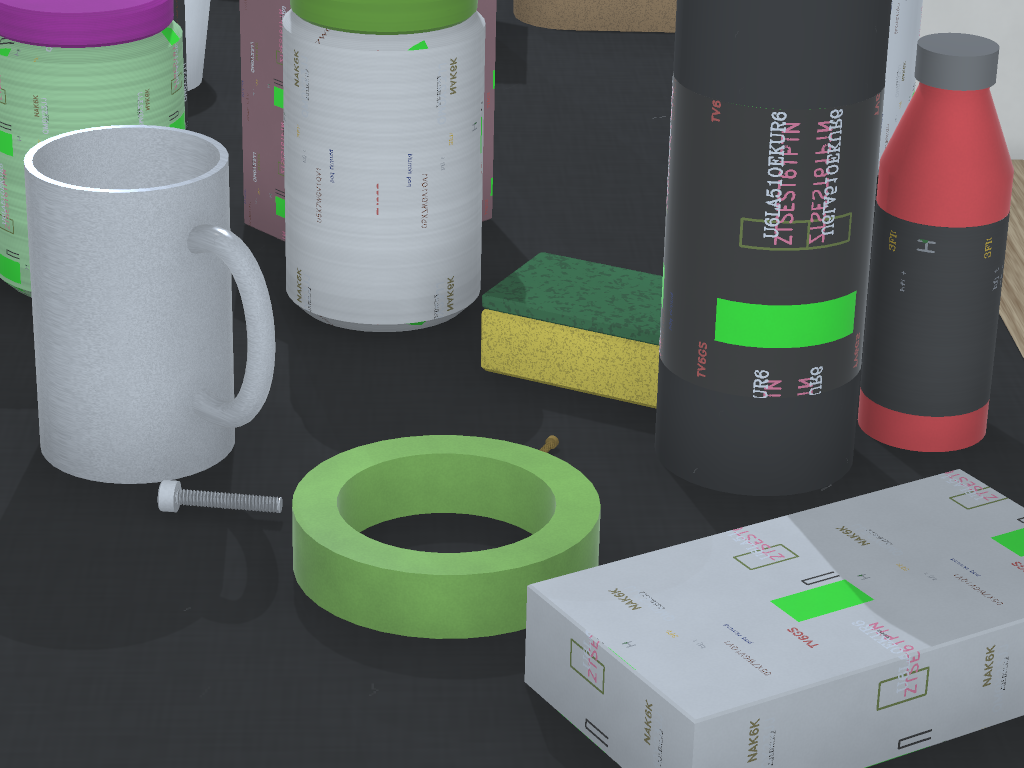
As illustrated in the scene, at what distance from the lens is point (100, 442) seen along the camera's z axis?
952 mm

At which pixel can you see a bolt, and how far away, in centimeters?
[211, 499], 93.3 centimeters

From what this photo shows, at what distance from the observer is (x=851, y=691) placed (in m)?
0.776

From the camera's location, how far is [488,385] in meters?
1.046

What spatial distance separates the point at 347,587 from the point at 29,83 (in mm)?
315

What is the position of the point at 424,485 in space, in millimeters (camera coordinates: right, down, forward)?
(-32, 37, 937)

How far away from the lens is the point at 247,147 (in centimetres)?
118.6

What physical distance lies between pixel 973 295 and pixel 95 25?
37.2 centimetres

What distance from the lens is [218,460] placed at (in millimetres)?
976

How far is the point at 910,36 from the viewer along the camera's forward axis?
126.0 centimetres

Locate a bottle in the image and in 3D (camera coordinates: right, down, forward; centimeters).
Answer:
[938, 255], at (15.9, -4.8, 96.5)

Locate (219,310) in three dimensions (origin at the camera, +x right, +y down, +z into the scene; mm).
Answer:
(-108, -27, 954)

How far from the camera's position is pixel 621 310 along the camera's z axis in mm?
1033

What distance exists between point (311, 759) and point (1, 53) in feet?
1.329

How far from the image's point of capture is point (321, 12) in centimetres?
104.1

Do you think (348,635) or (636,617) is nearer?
(636,617)

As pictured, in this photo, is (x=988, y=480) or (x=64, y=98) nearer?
(x=988, y=480)

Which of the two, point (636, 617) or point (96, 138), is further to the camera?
point (96, 138)

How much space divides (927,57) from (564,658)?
285 millimetres
